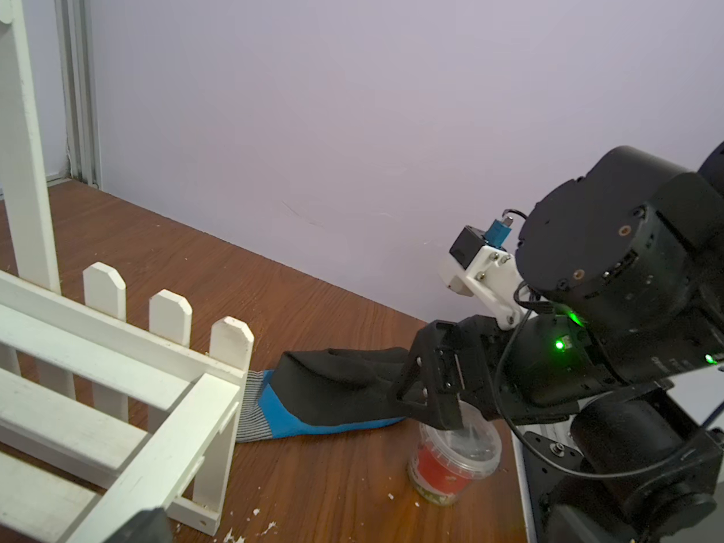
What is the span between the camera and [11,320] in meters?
0.193

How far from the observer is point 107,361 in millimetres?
190

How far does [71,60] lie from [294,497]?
644 mm

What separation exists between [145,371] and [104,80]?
564 millimetres

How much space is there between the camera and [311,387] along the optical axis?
0.378 meters

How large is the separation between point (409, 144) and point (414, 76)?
75 mm

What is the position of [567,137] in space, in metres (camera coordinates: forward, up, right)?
(0.502, 0.153, 0.253)

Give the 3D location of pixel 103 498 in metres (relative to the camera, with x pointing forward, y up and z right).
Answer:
(0.129, -0.075, -0.092)

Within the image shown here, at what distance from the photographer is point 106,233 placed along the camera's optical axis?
1.671 feet

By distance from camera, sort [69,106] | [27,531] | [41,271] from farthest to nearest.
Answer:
[69,106] → [41,271] → [27,531]

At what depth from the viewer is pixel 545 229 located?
18.9 centimetres

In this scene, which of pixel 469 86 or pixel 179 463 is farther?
pixel 469 86

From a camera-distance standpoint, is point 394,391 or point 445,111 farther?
point 445,111

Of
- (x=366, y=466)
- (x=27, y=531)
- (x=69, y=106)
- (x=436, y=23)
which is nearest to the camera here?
(x=27, y=531)

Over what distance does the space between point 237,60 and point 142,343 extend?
45.5 centimetres

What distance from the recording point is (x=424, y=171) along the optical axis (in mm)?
543

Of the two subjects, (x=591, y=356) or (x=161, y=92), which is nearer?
(x=591, y=356)

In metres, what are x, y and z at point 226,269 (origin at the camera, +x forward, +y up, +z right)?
(0.532, 0.000, -0.188)

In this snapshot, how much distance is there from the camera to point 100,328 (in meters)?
0.192

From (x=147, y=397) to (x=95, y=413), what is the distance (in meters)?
0.022

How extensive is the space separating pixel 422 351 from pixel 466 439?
0.328ft

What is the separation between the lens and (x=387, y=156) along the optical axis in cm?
54.4

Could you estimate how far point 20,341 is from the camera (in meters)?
0.186
